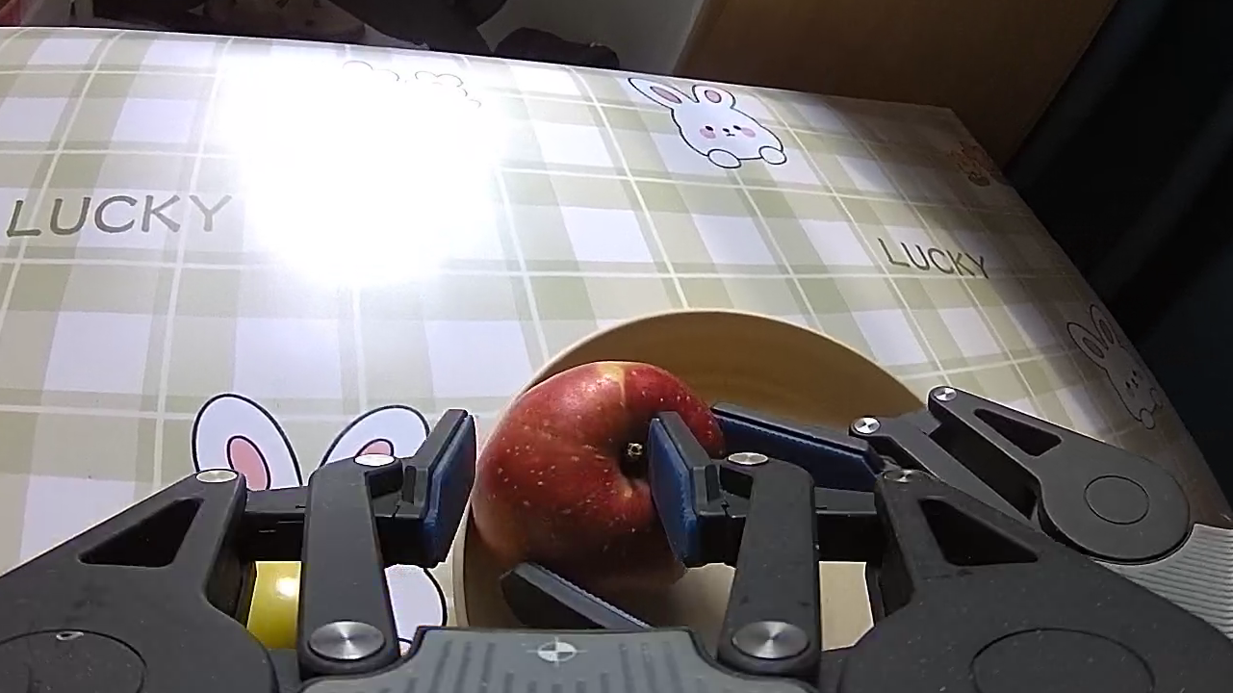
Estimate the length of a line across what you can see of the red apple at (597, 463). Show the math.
Actual size ≈ 5.1 cm
Opposite edges: (570, 577), (623, 362)
Size in pixels = √((623 - 570)² + (577 - 362)²) = 221 px
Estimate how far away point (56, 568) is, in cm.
6.2
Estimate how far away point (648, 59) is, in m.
1.33
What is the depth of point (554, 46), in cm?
122.4
